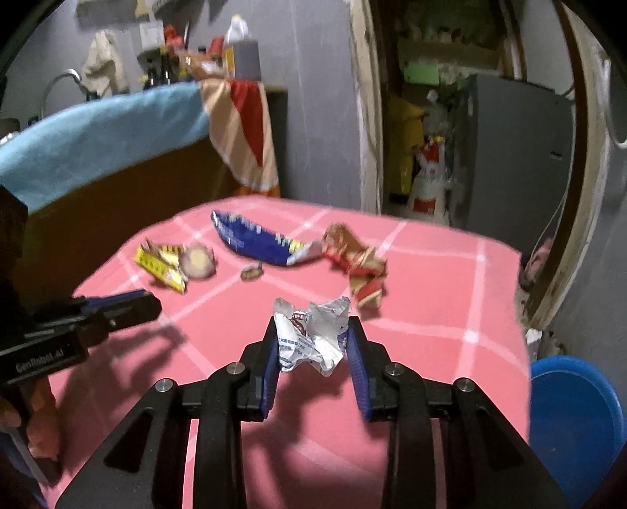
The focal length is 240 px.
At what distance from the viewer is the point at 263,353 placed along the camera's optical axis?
0.08 meters

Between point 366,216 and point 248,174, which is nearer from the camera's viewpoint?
point 366,216

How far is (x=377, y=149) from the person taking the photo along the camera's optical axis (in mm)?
600

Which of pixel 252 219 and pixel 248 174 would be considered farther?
pixel 248 174

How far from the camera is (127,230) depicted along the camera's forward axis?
0.31 m

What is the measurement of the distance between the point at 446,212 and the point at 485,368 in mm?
1538

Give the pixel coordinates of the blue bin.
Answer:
(576, 423)

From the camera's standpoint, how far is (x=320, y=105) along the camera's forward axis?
1.853ft

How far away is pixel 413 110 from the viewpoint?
1158 millimetres

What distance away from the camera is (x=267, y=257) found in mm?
248

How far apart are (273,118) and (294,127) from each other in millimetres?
80

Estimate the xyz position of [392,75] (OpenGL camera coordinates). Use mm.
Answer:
(570, 1301, -1244)

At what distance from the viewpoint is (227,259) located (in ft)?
0.86

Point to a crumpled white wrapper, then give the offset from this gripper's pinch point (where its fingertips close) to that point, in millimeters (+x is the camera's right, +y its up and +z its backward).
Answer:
[312, 337], offset (-1, 4, 29)

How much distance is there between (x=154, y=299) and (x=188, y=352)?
0.05 meters

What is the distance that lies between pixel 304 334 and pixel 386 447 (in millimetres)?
74

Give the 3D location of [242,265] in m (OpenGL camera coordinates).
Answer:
(-0.074, -0.004, -0.253)

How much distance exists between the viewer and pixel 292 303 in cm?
19.7

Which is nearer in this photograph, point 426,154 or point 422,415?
point 422,415

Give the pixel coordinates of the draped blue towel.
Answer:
(98, 129)
